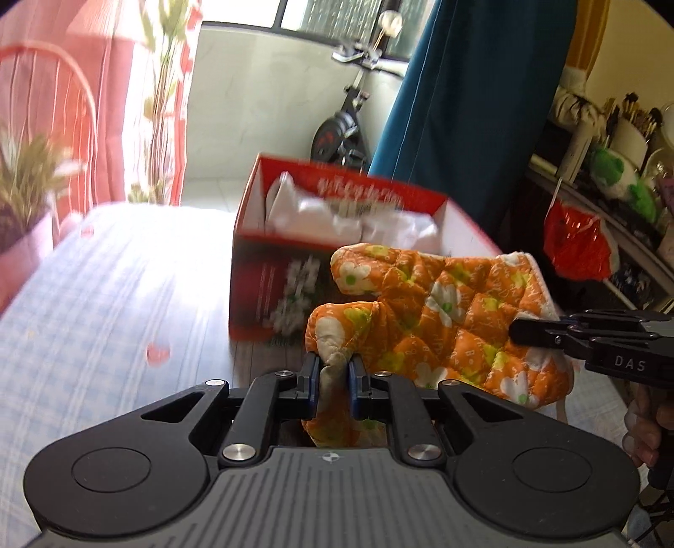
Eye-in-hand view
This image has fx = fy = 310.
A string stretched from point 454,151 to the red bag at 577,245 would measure 28.3 cm.
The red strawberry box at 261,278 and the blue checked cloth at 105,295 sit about 21.0 cm from each other.
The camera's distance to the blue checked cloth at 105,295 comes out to 30.0 cm.
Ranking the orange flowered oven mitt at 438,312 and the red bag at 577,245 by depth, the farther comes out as the red bag.
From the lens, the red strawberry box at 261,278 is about 26.3 cm away.
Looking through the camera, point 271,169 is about 41.7 cm away.
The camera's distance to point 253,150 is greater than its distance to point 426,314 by 170.2 cm.
